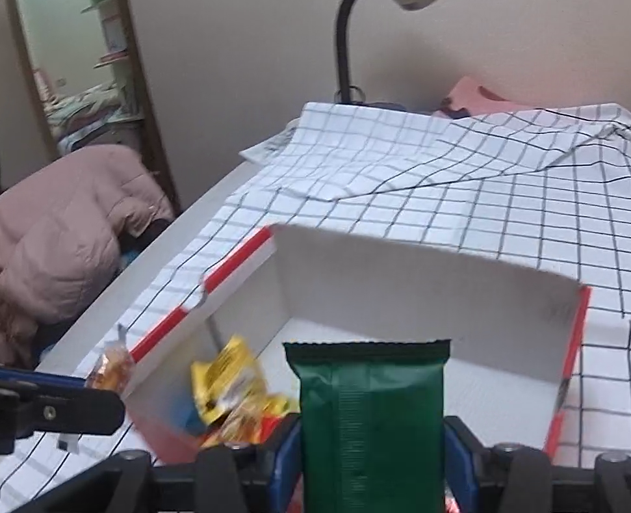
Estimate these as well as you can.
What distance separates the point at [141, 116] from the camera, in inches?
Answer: 116.7 inches
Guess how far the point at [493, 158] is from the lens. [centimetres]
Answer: 74.3 centimetres
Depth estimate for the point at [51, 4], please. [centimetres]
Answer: 323.8 centimetres
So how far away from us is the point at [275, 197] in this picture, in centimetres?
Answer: 72.5 centimetres
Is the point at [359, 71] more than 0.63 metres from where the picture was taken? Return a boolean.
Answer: true
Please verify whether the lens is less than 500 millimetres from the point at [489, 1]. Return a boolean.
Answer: false
